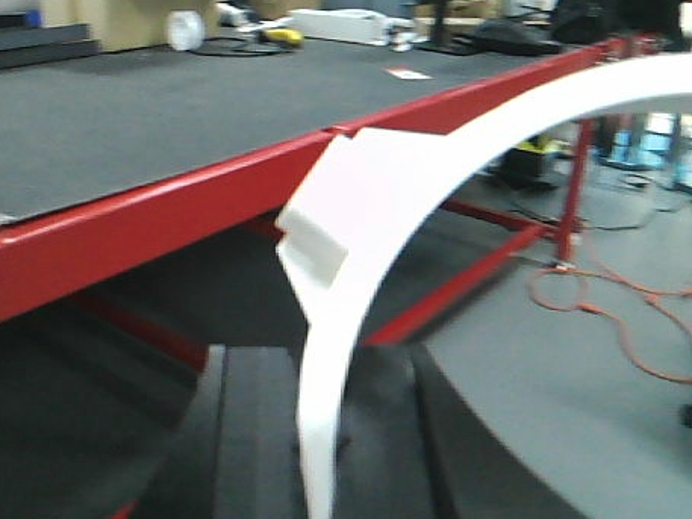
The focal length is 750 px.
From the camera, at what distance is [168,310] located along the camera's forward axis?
2.244m

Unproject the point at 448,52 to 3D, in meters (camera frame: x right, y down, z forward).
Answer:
(0.271, -0.545, 1.954)

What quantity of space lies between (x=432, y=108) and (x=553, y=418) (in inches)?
34.53

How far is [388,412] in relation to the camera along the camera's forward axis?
0.101 m

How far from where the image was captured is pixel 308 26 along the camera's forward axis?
2126 mm

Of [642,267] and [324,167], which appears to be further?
[642,267]

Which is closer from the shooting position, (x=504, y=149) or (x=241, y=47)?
(x=504, y=149)

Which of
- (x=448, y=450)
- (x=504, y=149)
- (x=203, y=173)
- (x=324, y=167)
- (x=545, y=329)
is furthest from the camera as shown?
(x=545, y=329)

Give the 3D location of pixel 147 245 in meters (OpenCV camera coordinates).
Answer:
(-0.269, -0.018, 1.015)

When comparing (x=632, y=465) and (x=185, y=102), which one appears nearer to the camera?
(x=185, y=102)

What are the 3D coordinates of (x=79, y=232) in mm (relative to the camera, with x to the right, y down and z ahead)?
(-331, -34, 926)

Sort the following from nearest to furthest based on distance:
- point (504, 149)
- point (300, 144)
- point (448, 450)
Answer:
point (448, 450), point (504, 149), point (300, 144)

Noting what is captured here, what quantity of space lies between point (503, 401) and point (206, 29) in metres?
1.247

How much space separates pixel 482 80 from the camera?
1664 millimetres

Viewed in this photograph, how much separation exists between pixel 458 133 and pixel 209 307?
219.6cm

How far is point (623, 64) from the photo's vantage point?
0.357ft

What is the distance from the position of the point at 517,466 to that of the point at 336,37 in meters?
2.105

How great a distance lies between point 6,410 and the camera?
1.733 metres

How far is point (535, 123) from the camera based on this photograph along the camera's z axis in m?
0.113

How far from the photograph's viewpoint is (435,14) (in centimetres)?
195.2

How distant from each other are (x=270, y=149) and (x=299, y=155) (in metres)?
0.052

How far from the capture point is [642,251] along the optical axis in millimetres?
2698

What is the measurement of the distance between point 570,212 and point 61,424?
160.4 cm
